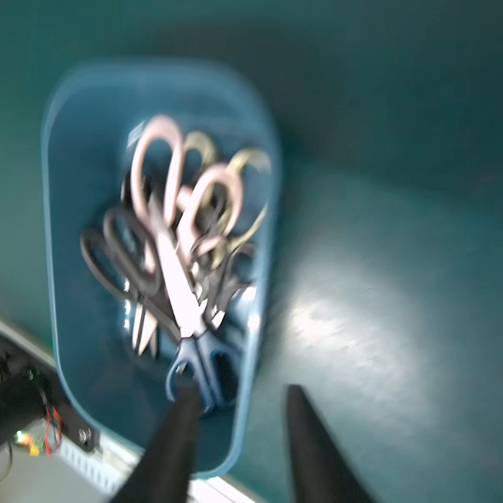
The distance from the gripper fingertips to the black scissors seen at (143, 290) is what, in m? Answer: Roughly 0.141 metres
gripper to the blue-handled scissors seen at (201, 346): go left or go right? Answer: Left
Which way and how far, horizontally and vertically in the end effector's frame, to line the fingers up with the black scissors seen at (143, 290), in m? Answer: 0.066 metres left, 0.037 metres down
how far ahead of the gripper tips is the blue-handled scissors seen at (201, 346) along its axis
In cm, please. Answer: Roughly 10.7 centimetres
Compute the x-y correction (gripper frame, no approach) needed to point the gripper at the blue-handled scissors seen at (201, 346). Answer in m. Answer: 0.021 metres left, 0.078 metres down
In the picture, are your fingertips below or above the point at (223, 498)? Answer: Above
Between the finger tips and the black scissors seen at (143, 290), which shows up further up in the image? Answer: The black scissors seen at (143, 290)
